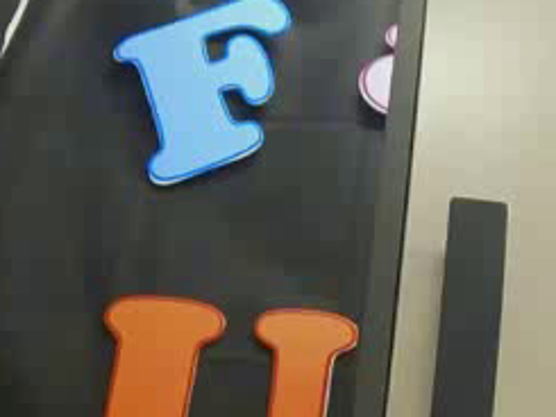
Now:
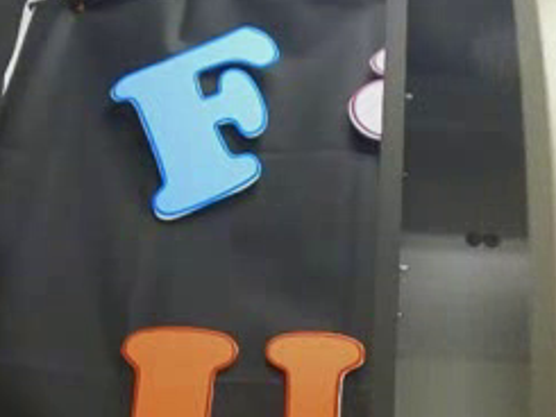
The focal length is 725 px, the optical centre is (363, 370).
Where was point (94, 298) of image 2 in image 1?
[80, 263]
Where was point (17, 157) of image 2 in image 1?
[11, 114]
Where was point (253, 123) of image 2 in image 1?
[258, 91]
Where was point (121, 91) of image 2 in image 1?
[124, 52]
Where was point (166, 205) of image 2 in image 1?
[162, 170]
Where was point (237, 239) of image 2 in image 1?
[232, 209]
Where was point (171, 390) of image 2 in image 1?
[154, 363]
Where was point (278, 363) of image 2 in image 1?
[266, 340]
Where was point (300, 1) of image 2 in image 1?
out of view
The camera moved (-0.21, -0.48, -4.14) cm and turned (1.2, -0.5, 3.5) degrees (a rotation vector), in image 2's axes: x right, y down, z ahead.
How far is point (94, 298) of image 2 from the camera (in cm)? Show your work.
Match in image 1: (80, 263)
Lens distortion: too large to triangulate
Estimated depth ≈ 89.0 cm
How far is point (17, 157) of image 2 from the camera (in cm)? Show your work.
Match in image 1: (11, 114)
Lens distortion: too large to triangulate
Estimated depth ≈ 93.1 cm
